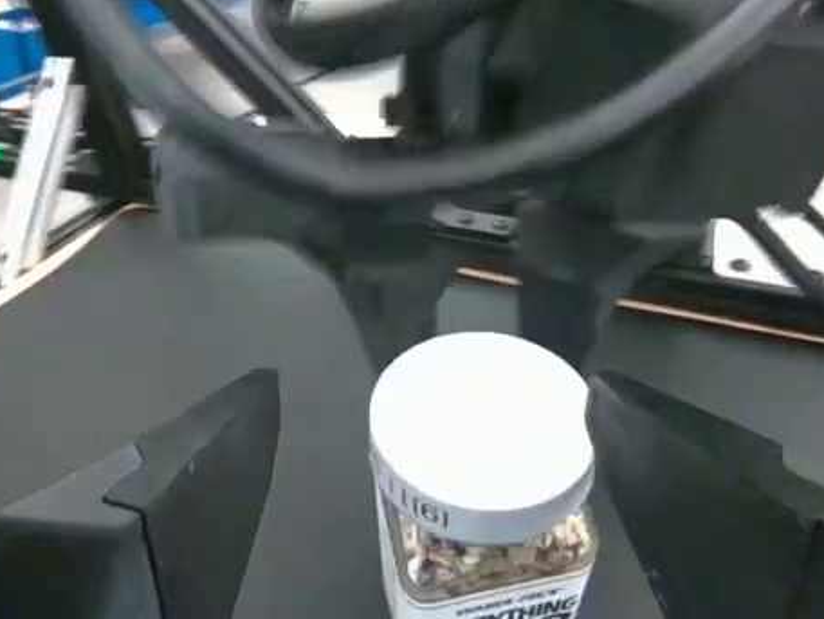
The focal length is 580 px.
Compute the displacement from the fingertips to the white-capped jar in the end-effector frame.
Should be 0.3 inches right, 0.2 inches down and 0.3 inches back.

